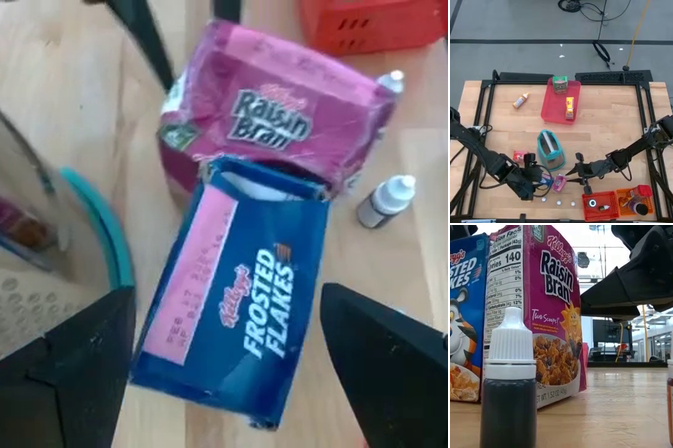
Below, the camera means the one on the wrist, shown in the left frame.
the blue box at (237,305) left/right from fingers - right by 0.3 centimetres
